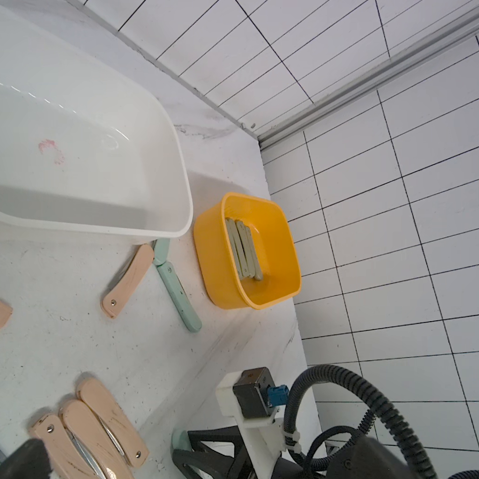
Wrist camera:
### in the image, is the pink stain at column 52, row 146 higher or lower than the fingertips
In the image, the pink stain at column 52, row 146 appears higher than the fingertips.

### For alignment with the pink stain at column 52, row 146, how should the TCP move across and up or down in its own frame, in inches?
Move the gripper 5.5 inches left and 2.1 inches up.

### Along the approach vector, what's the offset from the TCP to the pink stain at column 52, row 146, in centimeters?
It's 27.1 centimeters.

